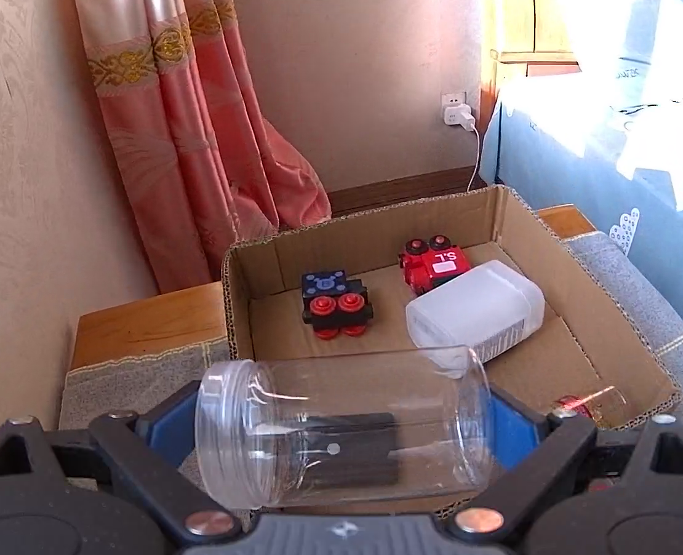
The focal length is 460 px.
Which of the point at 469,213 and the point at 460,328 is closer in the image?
the point at 460,328

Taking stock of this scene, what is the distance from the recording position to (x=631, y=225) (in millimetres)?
768

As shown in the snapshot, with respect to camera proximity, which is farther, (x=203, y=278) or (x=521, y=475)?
(x=203, y=278)

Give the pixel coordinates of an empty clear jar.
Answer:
[344,432]

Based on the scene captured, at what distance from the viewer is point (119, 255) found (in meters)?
0.628

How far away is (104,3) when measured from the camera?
47.3 cm

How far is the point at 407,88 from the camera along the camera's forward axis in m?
1.287

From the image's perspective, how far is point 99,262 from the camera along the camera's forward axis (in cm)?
54.6

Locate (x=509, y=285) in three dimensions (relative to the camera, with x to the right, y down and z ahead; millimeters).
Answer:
(120, 5, 313)

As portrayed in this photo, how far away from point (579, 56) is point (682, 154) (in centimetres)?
44.3

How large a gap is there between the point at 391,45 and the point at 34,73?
103.1cm

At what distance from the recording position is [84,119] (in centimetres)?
55.2

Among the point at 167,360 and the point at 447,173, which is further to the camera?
the point at 447,173

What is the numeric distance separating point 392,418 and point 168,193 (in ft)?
2.160

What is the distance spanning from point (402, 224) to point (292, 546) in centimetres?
34.9

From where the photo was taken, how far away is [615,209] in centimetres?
80.6

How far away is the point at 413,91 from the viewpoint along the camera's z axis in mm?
1299

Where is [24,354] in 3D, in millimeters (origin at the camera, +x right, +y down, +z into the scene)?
(-267, 64, 316)
